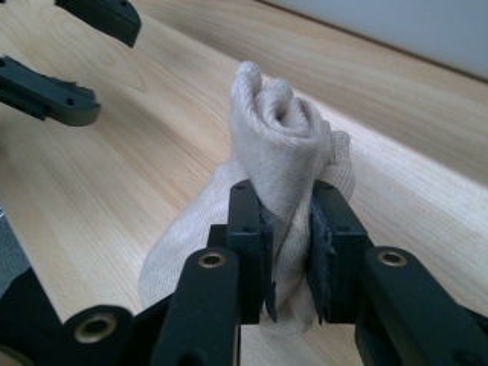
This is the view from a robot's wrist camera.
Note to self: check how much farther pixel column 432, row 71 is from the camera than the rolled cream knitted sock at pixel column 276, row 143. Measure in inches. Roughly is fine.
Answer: 3
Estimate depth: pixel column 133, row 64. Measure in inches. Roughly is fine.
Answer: 10
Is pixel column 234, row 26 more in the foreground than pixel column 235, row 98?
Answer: No
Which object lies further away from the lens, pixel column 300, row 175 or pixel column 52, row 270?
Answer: pixel column 52, row 270
